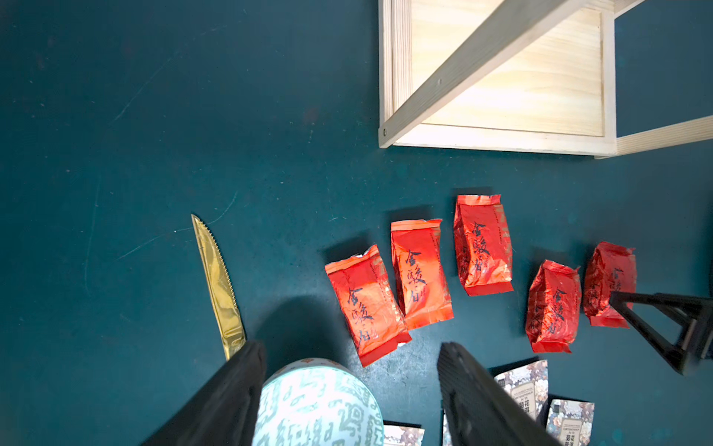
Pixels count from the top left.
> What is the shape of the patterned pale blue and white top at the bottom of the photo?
The patterned top is round.
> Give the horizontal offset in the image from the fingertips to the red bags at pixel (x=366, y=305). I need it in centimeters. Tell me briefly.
Something like 1.3 centimeters right.
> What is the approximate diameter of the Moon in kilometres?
The Moon is approximately 3,474 kilometres in diameter.
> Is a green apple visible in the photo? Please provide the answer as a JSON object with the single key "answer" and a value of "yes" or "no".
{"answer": "no"}
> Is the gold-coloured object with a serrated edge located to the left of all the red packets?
Yes, the gold-coloured object is to the left of all the red packets.
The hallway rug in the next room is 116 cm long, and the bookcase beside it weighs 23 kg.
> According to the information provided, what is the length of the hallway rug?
The hallway rug is 116 cm long.
